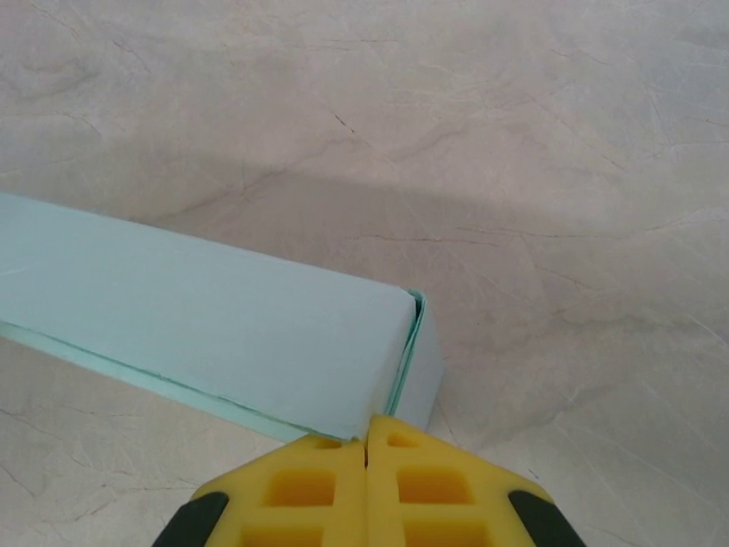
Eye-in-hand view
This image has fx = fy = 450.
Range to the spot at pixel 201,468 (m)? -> 0.203 m
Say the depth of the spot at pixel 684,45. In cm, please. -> 22.3 cm
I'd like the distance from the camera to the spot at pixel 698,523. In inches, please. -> 6.3 in
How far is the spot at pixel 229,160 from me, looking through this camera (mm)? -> 259 mm
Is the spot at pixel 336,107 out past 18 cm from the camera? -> yep
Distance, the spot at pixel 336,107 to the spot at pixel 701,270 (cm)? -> 19.5 cm
